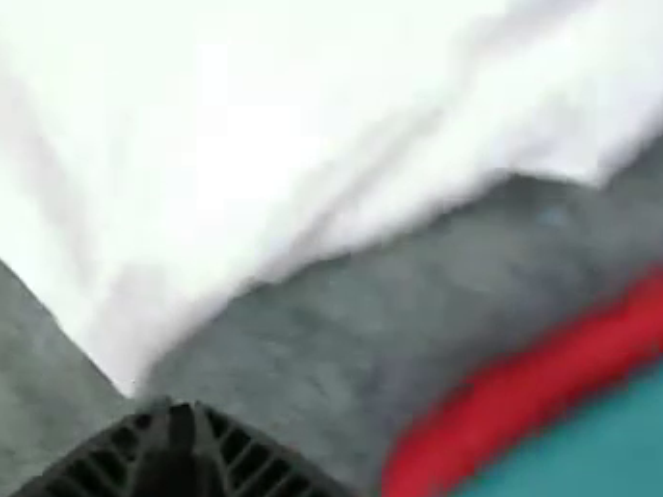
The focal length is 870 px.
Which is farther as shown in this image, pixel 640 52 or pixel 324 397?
pixel 324 397

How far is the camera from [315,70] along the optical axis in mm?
164

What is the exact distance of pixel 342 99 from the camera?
0.546ft

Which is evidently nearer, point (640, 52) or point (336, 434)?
point (640, 52)

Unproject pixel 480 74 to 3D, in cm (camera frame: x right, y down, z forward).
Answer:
(2.7, -3.1, 16.4)

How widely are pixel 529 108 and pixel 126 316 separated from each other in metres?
0.09

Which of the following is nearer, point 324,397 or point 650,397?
point 650,397

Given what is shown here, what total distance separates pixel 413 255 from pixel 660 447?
2.29 inches

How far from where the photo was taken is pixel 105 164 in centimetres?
17.2

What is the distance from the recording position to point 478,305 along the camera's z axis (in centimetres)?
18.5

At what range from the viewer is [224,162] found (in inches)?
6.76

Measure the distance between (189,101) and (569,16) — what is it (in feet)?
0.23

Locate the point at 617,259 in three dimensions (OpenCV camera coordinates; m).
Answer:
(0.056, 0.002, 0.180)

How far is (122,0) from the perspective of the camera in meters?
0.16

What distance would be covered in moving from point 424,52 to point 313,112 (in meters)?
0.02

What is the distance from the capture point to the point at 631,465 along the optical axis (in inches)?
6.63

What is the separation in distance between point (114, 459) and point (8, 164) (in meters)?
0.08

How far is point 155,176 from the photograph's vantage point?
6.81 inches

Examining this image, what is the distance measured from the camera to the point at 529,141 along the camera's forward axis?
0.17m

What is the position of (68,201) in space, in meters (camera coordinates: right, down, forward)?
(-0.054, -0.010, 0.175)

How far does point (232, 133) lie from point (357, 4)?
0.108ft
